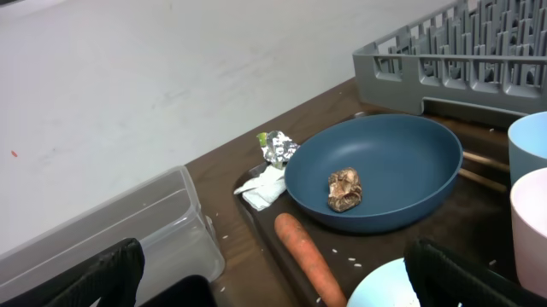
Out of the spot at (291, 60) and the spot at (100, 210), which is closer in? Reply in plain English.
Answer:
The spot at (100, 210) sits closer.
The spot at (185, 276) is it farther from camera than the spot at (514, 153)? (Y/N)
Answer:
Y
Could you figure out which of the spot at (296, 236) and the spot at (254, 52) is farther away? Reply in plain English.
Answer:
The spot at (254, 52), it's more distant.
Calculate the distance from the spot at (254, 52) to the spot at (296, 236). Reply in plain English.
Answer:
I'd say 439 mm.
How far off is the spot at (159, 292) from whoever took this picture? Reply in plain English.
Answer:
Close to 279 mm.
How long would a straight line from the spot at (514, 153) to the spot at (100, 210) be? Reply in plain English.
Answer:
The distance is about 440 mm.
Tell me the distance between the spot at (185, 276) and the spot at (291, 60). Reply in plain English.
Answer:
I get 508 mm.
